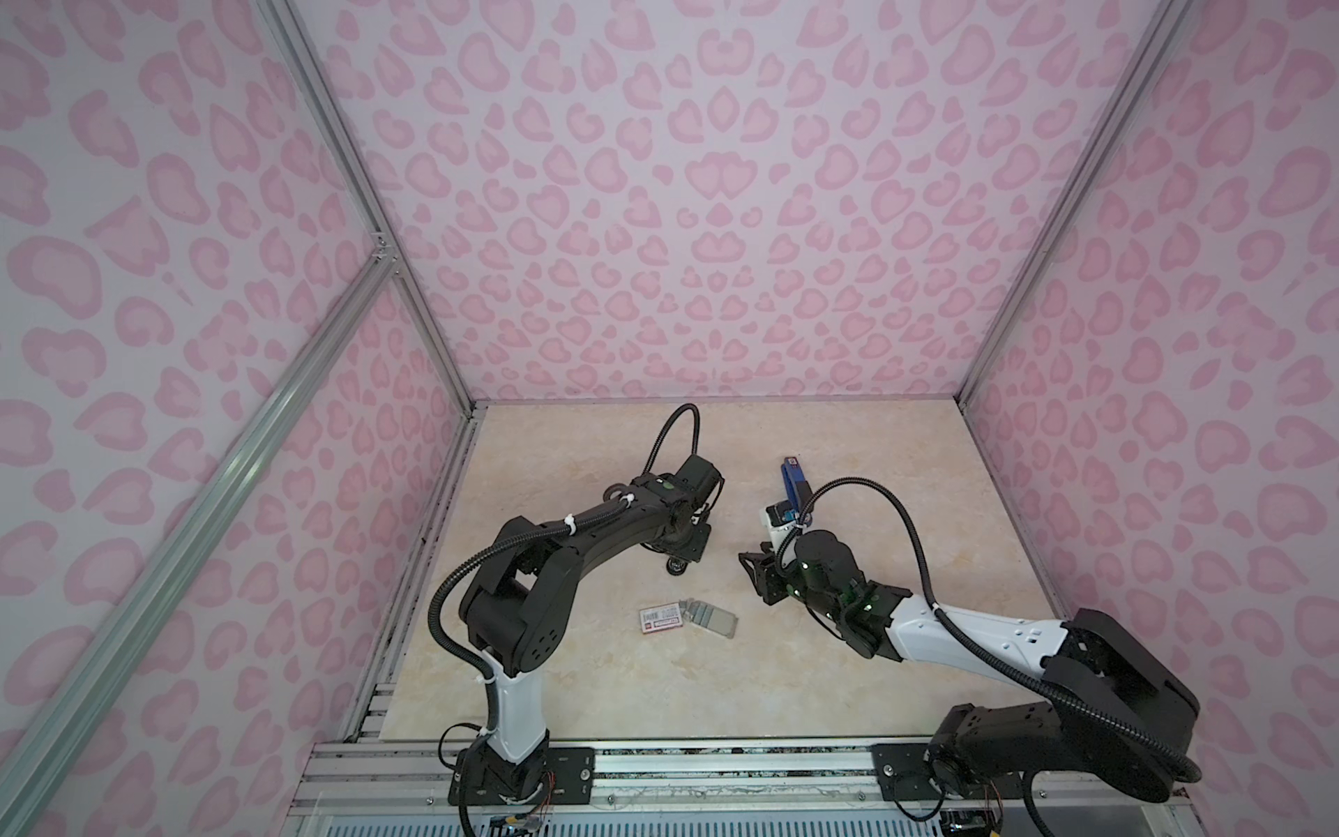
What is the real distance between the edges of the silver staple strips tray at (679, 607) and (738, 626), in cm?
10.7
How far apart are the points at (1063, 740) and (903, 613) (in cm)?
17.5
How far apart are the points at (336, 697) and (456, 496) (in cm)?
39.1
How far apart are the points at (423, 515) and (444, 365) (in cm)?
32.6
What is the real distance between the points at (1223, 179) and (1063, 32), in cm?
29.6
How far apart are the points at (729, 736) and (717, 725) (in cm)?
2.3
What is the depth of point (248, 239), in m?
0.673
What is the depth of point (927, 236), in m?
0.967
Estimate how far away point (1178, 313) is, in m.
0.743
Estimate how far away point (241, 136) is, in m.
0.662
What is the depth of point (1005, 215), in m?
0.937
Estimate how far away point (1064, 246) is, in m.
0.938
